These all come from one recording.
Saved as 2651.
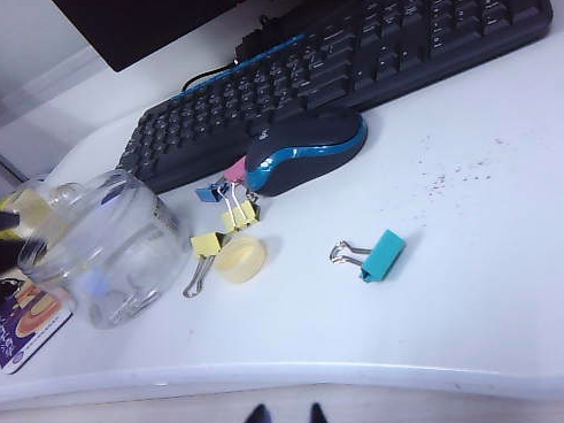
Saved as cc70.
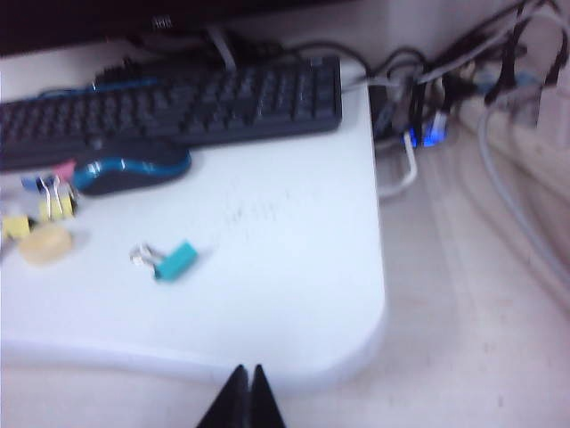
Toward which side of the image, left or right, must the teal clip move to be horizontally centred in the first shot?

left

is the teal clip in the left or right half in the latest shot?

left

